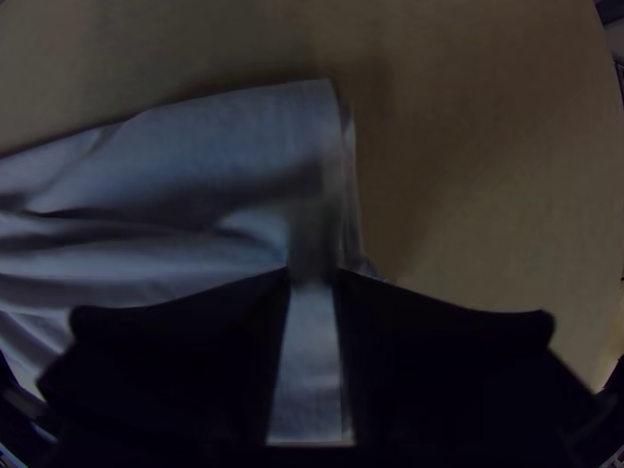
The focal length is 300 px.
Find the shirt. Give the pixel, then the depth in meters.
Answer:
(185,191), 0.115 meters

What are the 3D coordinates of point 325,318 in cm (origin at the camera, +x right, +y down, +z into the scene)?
(0.6, 3.8, 13.1)

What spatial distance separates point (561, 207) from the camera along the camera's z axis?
0.486 ft

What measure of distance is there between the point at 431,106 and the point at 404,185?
1.73 inches

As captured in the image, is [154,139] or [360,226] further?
[360,226]

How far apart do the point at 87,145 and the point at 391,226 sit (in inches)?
6.24

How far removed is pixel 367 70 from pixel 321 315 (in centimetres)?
11.8

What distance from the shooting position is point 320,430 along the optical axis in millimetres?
147

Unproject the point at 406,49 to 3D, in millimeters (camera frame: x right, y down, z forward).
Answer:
(49, -93, 125)

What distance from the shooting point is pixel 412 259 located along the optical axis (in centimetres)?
14.8

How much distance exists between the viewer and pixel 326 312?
0.427ft

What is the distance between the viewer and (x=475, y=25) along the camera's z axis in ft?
0.402

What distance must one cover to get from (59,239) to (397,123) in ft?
0.617

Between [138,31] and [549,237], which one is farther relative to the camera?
[549,237]

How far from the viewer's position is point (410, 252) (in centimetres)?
14.7

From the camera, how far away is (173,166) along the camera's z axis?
0.111 m

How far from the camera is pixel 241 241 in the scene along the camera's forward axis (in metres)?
0.118

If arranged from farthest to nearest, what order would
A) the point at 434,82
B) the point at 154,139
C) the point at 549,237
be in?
the point at 549,237
the point at 434,82
the point at 154,139
